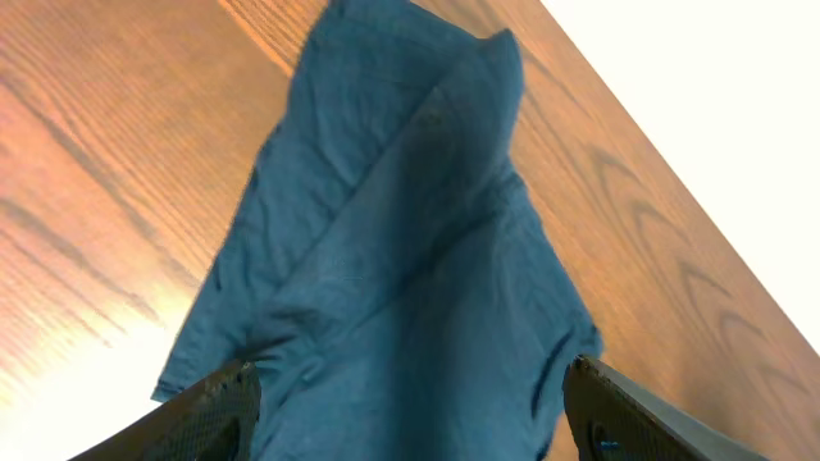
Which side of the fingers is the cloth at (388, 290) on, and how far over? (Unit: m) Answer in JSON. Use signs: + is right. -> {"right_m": -0.021}
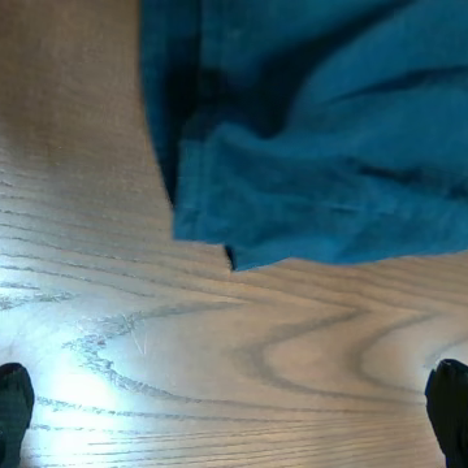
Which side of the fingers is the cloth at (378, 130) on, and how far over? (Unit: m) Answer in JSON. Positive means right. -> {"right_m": 0.101}
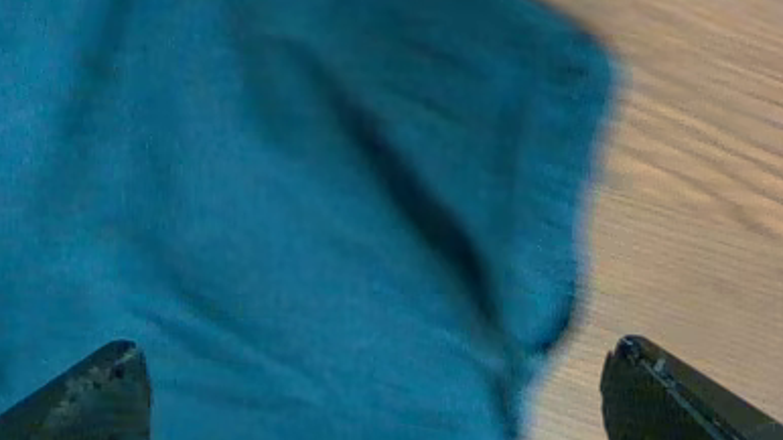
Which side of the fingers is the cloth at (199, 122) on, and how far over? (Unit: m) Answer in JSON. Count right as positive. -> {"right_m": -0.092}
